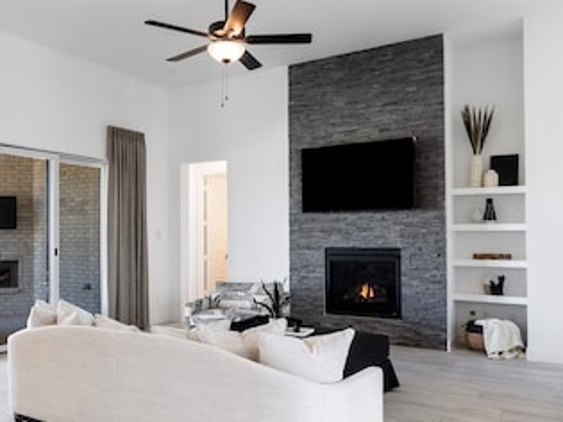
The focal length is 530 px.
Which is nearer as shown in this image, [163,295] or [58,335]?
[58,335]

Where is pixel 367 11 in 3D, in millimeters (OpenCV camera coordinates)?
(811, -1922, 5211)

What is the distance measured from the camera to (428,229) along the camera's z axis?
5932 mm

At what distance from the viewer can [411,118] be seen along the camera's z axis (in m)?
6.06

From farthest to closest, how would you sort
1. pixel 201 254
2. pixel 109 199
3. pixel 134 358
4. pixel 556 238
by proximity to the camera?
1. pixel 201 254
2. pixel 109 199
3. pixel 556 238
4. pixel 134 358

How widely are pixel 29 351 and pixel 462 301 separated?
184 inches

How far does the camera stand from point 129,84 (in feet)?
23.2

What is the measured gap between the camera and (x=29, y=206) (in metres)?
5.81

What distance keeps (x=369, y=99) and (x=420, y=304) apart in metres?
2.43

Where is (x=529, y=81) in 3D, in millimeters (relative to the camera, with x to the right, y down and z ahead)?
(2459, -1289, 5490)

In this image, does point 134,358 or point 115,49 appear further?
point 115,49

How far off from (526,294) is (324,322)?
7.35ft

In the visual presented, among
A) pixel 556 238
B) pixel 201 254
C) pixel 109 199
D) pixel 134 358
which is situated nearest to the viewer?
pixel 134 358

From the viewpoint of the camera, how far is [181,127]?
763cm

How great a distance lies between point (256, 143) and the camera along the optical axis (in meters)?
7.05

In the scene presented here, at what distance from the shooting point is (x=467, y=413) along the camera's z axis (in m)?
3.72

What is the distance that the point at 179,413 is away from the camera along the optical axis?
8.48 feet

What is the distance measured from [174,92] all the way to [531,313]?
17.9ft

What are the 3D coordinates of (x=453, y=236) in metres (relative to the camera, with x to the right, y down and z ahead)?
(1.91, 0.30, 6.10)

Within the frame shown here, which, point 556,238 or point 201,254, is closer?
point 556,238

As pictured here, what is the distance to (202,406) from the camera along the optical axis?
251cm

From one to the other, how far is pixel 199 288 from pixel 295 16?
4432 millimetres

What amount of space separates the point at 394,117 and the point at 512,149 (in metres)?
1.32
